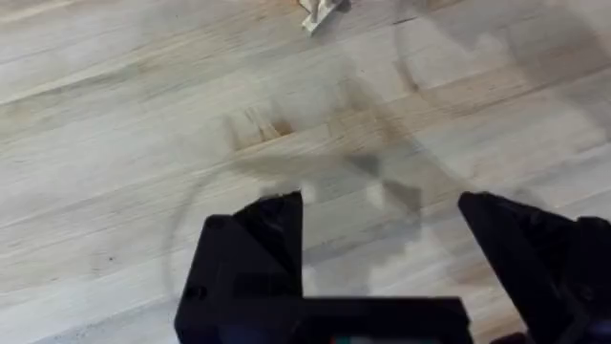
Query: At what distance from the camera does the rack near column 320, row 14 appear? Reply in plain English.
Result: Its depth is about 41.4cm.
Query: Distance of the spot at column 164, row 127 from camera < 60cm? Write 1 for yes and 0 for no.
Result: 1
Query: Looking at this photo, what's the depth of the spot at column 378, row 163? Reply in plain English.
Result: About 42.6cm.
